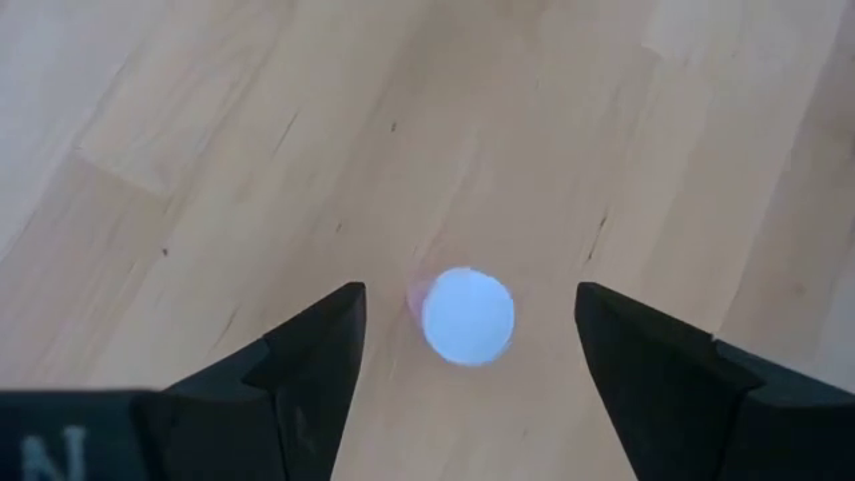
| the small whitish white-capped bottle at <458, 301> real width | 27 mm |
